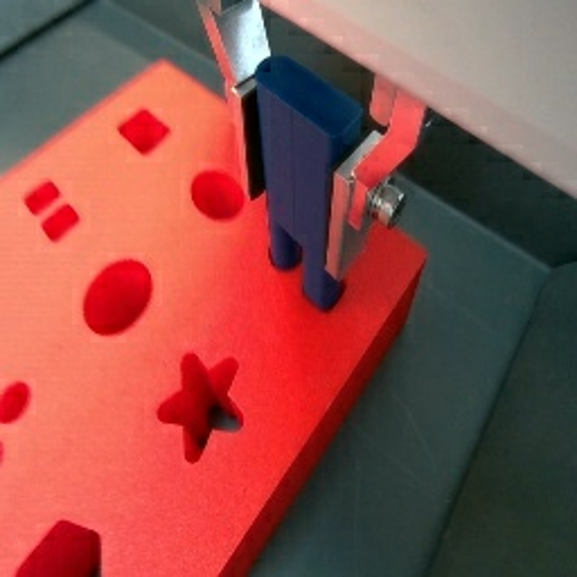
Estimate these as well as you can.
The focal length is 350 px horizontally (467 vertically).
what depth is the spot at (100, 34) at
40.2cm from the camera.
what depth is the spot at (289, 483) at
15.1cm from the camera.
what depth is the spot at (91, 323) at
18.0cm from the camera.
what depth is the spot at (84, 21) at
41.7cm from the camera.
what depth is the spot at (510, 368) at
20.2cm from the camera.
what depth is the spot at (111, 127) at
24.1cm from the camera.
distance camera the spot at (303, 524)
17.3cm or so.
